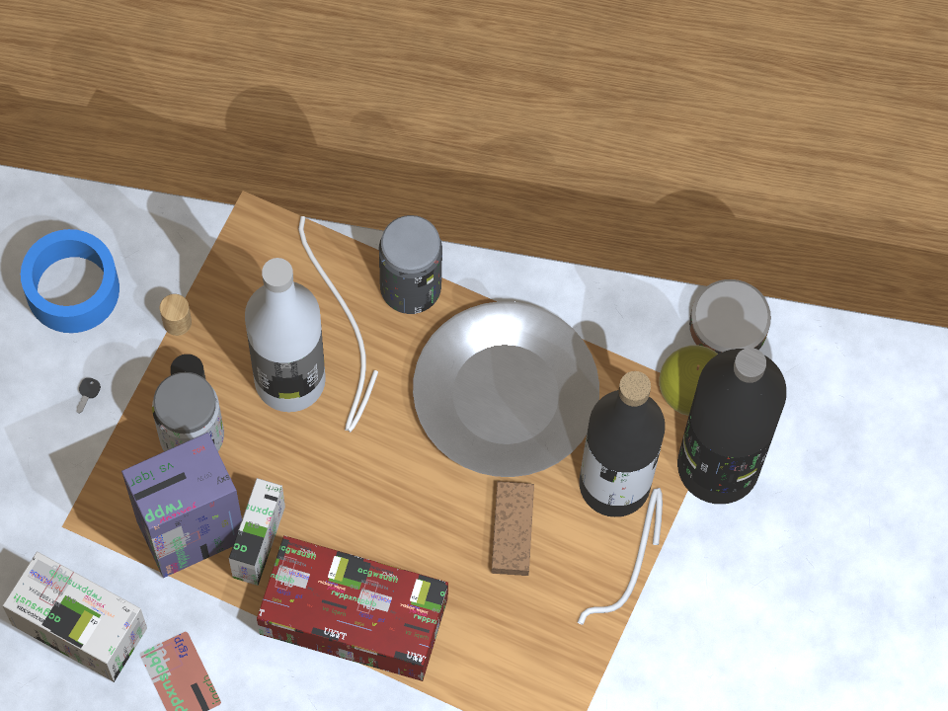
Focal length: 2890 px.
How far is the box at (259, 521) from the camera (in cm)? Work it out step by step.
Physical size: about 10.9 cm
Opposite edges: (240, 580), (273, 483)
Size in pixels = sqrt((273 - 240)^2 + (580 - 483)^2) = 102 px
Distance from the camera = focal length * physical size / size in pixels = 2890 * 10.9 / 102 = 308.8 cm
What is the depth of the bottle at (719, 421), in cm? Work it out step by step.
Physical size: about 8.4 cm
Opposite edges: (690, 412), (771, 438)
Size in pixels = sqrt((771 - 690)^2 + (438 - 412)^2) = 85 px
Distance from the camera = focal length * physical size / size in pixels = 2890 * 8.4 / 85 = 285.6 cm
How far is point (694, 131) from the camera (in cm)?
386.4
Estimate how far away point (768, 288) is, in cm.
378.7
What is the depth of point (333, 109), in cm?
386.6
